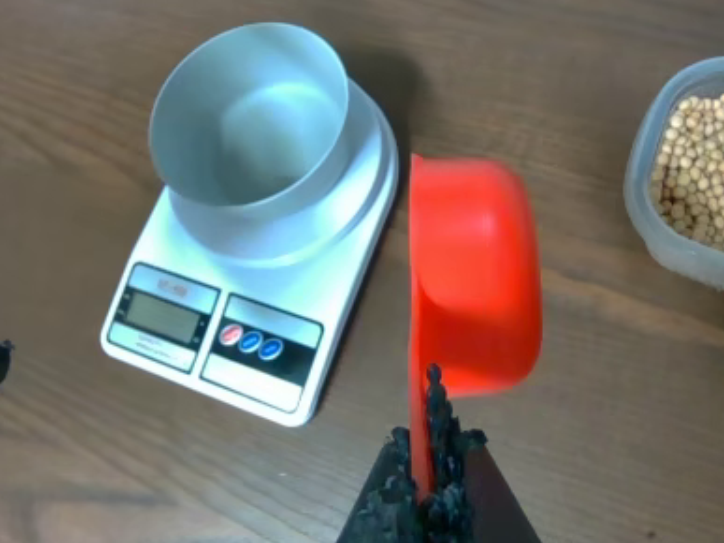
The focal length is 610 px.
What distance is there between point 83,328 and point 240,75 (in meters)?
0.202

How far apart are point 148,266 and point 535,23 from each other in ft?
1.018

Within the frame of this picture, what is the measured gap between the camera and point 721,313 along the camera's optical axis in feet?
1.063

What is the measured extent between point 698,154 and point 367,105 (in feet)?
0.636

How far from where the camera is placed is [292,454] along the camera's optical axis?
36.6 cm

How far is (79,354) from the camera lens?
0.426 meters

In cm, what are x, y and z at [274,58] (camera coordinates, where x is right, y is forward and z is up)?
(-5.3, 37.7, 13.0)

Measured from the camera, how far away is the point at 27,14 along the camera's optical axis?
549 millimetres

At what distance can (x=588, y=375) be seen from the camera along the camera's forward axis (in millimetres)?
334

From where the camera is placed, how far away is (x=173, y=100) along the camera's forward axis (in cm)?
37.1

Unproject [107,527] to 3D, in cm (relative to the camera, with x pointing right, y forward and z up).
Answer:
(-15.4, 38.3, -15.6)

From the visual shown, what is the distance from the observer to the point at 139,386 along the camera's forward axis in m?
0.407

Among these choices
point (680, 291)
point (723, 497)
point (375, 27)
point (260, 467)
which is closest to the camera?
point (723, 497)

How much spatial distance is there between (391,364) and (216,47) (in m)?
0.216

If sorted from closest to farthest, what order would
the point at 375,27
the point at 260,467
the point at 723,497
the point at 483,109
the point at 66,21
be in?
the point at 723,497 → the point at 260,467 → the point at 483,109 → the point at 375,27 → the point at 66,21

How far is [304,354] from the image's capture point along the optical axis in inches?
14.25

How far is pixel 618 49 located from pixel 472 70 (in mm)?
98

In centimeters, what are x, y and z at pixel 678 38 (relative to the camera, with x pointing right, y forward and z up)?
(21.0, 38.2, 15.5)

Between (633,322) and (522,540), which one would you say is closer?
(522,540)

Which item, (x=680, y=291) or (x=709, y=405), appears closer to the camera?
(x=709, y=405)

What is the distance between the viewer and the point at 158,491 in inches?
15.00

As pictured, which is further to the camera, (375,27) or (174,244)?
(375,27)

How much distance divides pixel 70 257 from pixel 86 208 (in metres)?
0.038
